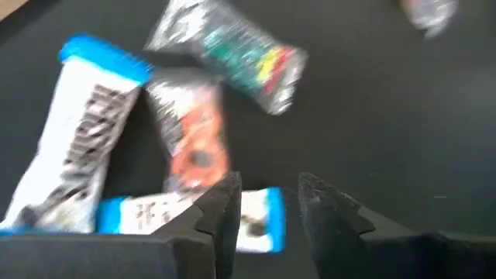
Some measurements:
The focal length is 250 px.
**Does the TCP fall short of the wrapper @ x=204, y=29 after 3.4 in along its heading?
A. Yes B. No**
B. No

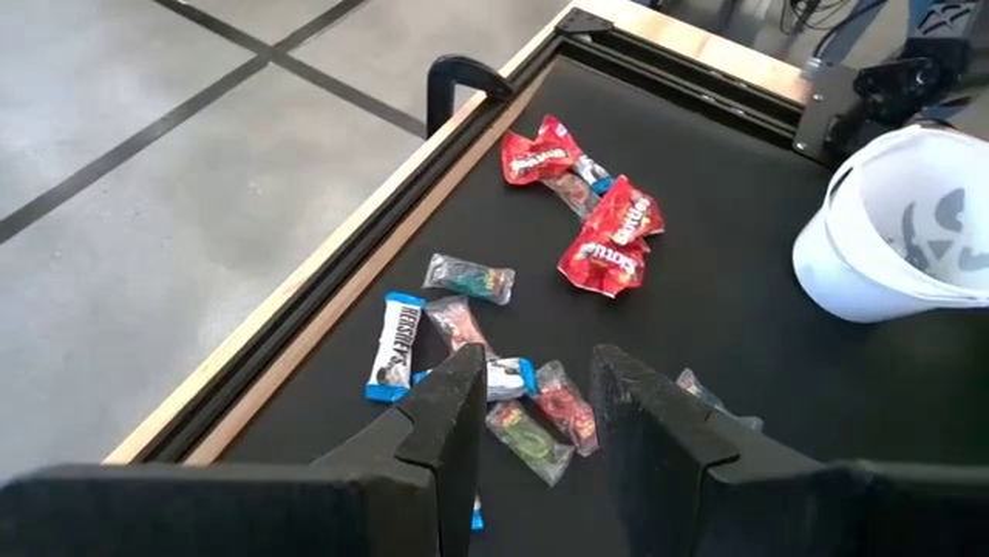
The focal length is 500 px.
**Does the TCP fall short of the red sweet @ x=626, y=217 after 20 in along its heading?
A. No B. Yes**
A. No

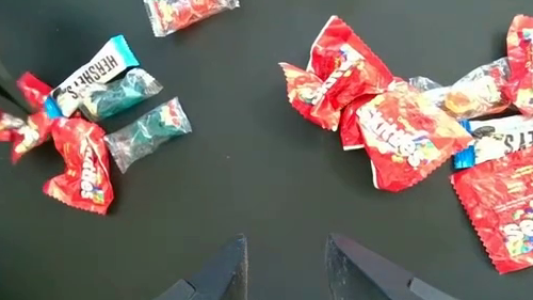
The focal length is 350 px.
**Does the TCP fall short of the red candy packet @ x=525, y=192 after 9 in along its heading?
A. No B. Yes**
A. No

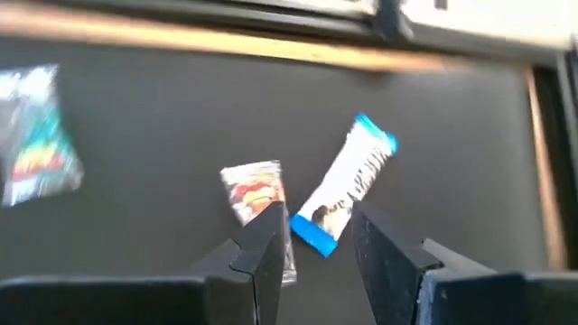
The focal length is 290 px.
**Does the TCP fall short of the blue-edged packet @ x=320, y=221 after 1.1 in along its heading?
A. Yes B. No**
A. Yes

